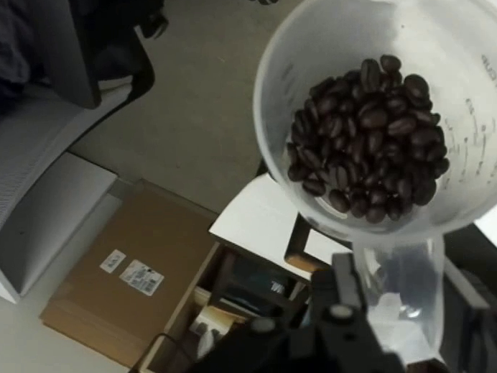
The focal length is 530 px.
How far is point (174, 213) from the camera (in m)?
2.663
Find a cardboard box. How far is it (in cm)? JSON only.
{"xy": [120, 294], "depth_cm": 241.4}
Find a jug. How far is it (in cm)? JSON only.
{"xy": [410, 16], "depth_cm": 16.7}
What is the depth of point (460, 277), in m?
0.151
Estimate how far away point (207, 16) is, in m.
1.623
